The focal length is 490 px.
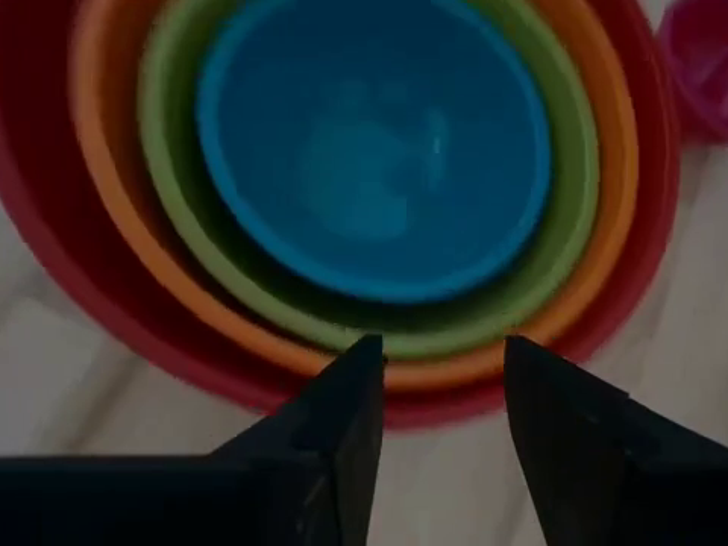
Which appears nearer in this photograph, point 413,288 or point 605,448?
point 605,448

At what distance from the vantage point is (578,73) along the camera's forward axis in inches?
8.95

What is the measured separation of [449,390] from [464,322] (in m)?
0.03

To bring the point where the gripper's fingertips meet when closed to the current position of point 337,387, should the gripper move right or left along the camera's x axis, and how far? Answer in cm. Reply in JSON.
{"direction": "left", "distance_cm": 2.5}

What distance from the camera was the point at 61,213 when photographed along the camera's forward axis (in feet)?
0.52

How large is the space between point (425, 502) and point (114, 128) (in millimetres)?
226

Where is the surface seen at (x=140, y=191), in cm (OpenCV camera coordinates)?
(-7.7, -2.8, 17.8)

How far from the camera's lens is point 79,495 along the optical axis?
35 millimetres

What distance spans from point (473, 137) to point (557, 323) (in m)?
0.11

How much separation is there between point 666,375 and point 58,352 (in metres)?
0.36

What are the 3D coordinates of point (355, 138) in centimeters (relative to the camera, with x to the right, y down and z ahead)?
(-0.4, -7.1, 26.3)

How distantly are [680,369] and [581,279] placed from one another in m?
0.18

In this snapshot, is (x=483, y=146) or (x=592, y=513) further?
(x=483, y=146)

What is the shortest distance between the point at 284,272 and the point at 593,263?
129 millimetres

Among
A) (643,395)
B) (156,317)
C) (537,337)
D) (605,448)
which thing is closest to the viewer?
(605,448)

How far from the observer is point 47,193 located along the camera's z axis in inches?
6.25

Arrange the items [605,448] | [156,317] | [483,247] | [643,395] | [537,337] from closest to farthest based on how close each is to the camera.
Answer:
[605,448] < [156,317] < [537,337] < [483,247] < [643,395]

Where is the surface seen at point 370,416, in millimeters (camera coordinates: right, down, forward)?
(1, 24, 82)

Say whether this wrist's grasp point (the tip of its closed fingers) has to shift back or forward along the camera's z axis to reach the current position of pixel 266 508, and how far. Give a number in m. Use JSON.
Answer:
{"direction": "back", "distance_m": 0.071}

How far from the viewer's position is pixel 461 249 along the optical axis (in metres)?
0.22

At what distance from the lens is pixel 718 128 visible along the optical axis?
1.022 feet

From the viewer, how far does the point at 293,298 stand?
190 millimetres

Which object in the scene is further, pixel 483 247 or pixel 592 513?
pixel 483 247

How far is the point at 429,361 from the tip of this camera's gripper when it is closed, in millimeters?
73

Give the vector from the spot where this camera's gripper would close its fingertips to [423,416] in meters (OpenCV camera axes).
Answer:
(0.000, 0.029, 0.057)

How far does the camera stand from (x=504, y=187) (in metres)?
0.23

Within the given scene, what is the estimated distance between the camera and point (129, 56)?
19.2 centimetres
